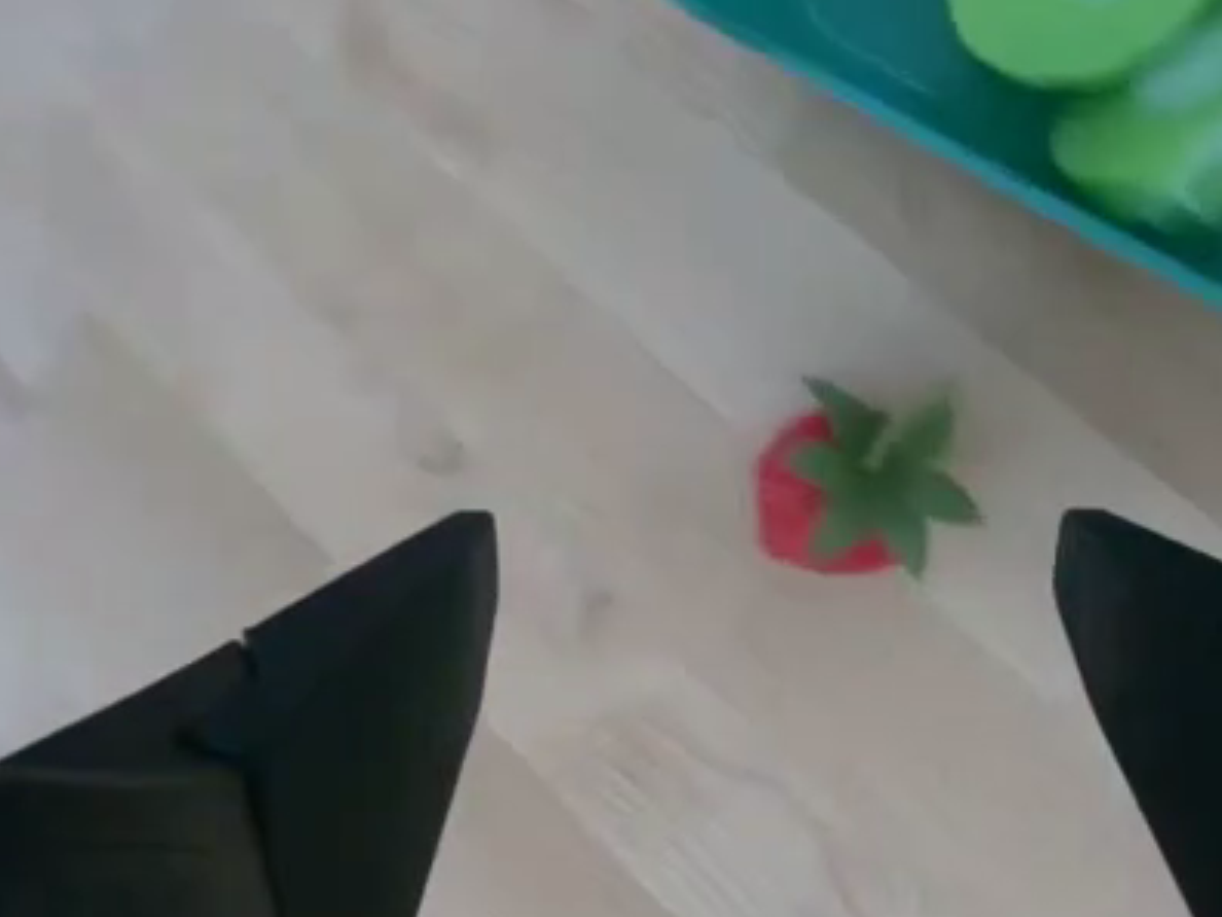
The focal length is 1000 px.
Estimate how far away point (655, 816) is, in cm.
22.2
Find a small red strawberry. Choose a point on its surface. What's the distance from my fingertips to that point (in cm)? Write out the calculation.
Where the fingertips would meet: at (785, 565), depth ~ 11.0 cm
Small red strawberry: at (853, 486), depth ~ 17.1 cm
Forward = object depth - fingertip depth = 17.1 - 11.0 = 6.1 cm
Right of the fingertips ~ 1.7 cm
Down from the fingertips ~ -0.3 cm
Straight-line distance = sqrt(forward**2 + right**2 + down**2) = sqrt(6.1**2 + 1.7**2 + (-0.3)**2) = 6.3 cm
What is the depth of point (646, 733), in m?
0.221
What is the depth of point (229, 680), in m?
0.068
